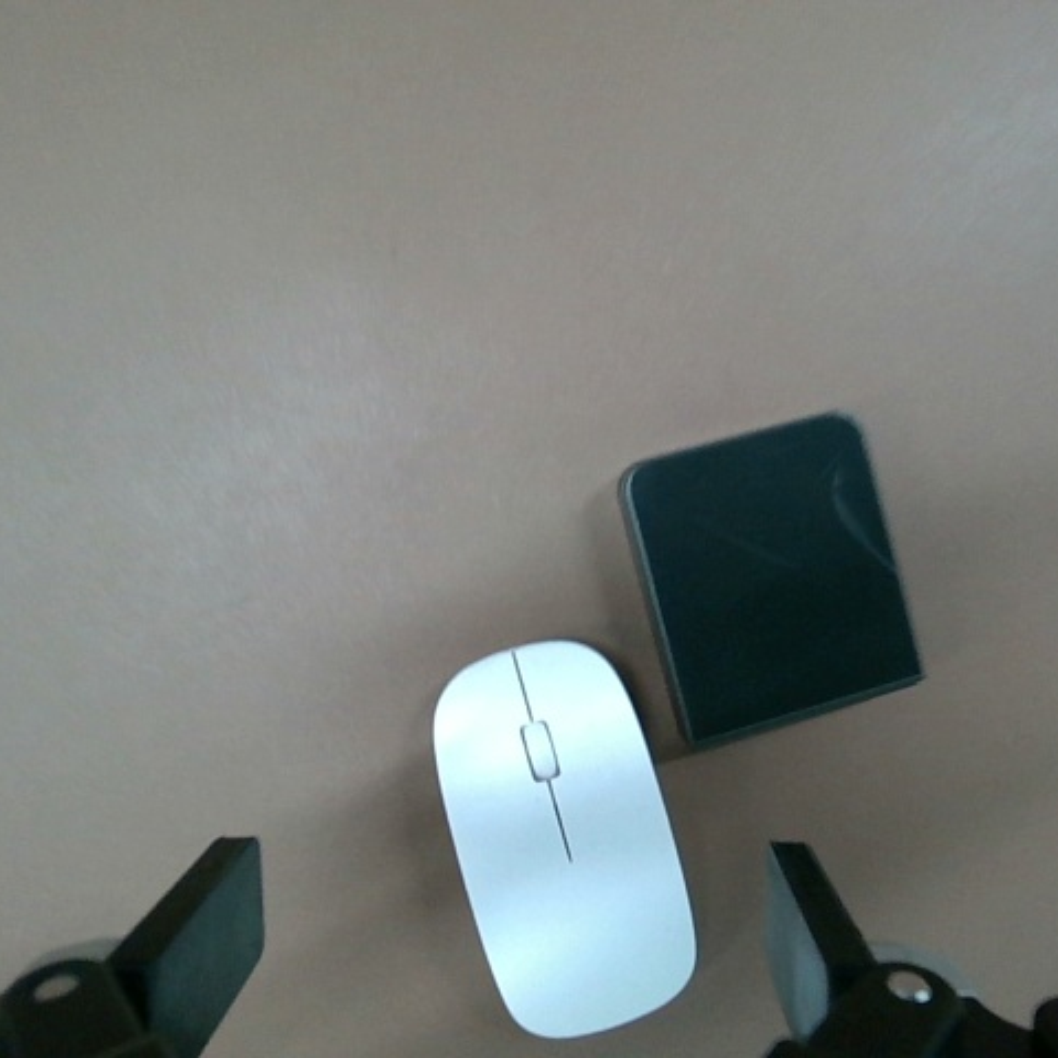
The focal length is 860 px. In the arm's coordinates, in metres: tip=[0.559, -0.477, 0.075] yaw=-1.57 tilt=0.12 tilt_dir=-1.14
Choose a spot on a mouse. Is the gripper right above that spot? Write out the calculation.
Mouse: at (563, 834)
Where the gripper would land: (505, 770)
Gap right in the picture ≈ 0.014 m
Gap up in the picture ≈ -0.018 m
Picture right, in the arm's axes = (cos(yaw), sin(yaw)) = (cos(-1.57), sin(-1.57)) = (0.001, -1.000)
Picture up, in the arm's axes = (-sin(yaw), cos(yaw)) = (1.000, 0.001)
Move = gap right * picture right + gap up * picture up = 0.014 * (0.001, -1.000) + (-0.018) * (1.000, 0.001) = (-0.018, -0.014) m
Target = tip + move = (0.559, -0.477) + (-0.018, -0.014) = (0.541, -0.491) m
Length of the move = sqrt((-0.018)^2 + (-0.014)^2) = 0.023 m
Lined up (within 0.02 m)? 0.023 >= 0.02, so no
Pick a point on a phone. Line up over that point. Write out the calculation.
Phone: at (774, 576)
Where the gripper would land: (505, 770)
Gap right in the picture ≈ 0.077 m
Gap up in the picture ≈ 0.047 m
Picture right, in the arm's axes = (cos(yaw), sin(yaw)) = (cos(-1.57), sin(-1.57)) = (0.001, -1.000)
Picture up, in the arm's axes = (-sin(yaw), cos(yaw)) = (1.000, 0.001)
Move = gap right * picture right + gap up * picture up = 0.077 * (0.001, -1.000) + 0.047 * (1.000, 0.001) = (0.047, -0.077) m
Target = tip + move = (0.559, -0.477) + (0.047, -0.077) = (0.606, -0.554) m
Length of the move = sqrt(0.047^2 + (-0.077)^2) = 0.090 m
Already lined up (within 0.02 m)? 0.090 >= 0.02, so no
